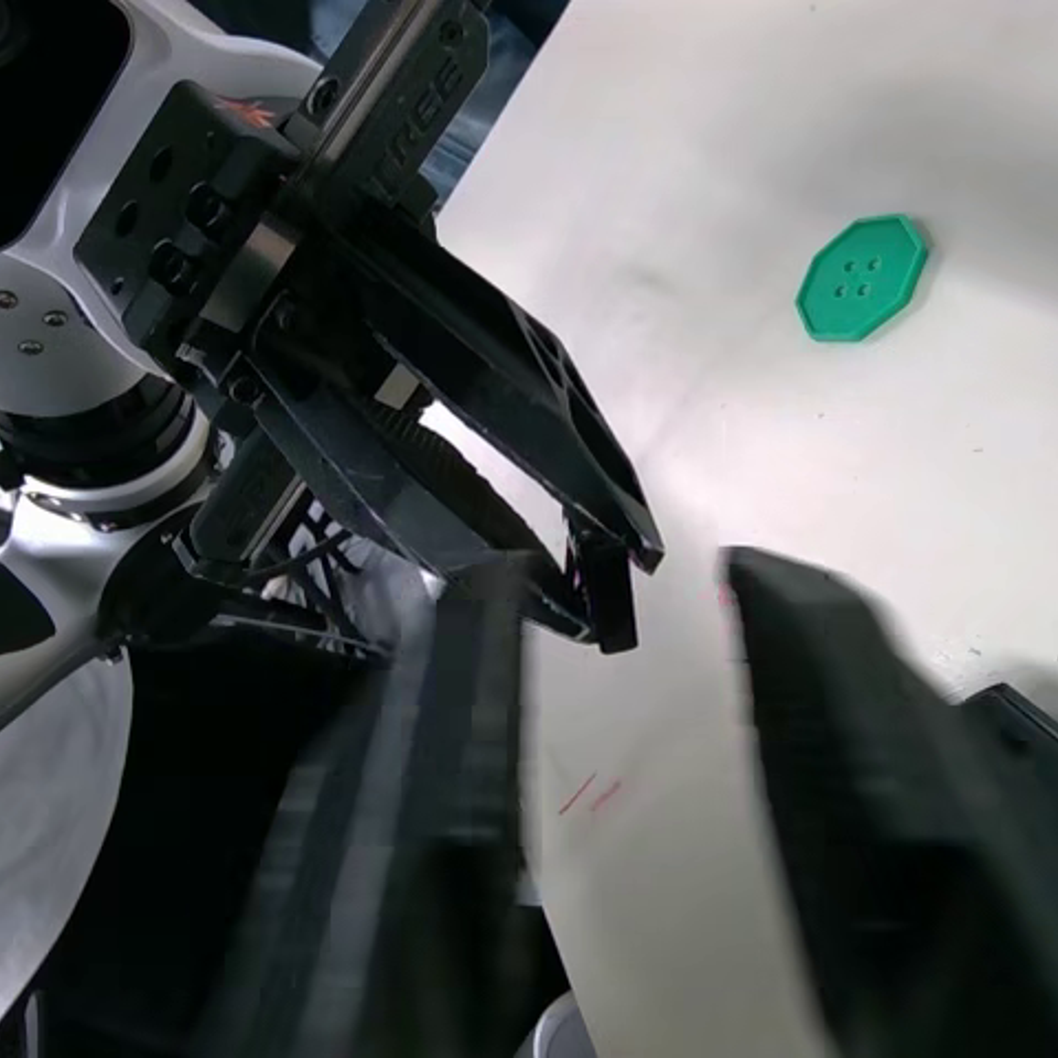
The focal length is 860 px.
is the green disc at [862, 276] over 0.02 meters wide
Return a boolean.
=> true
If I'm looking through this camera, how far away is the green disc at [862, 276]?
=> about 27.9 centimeters
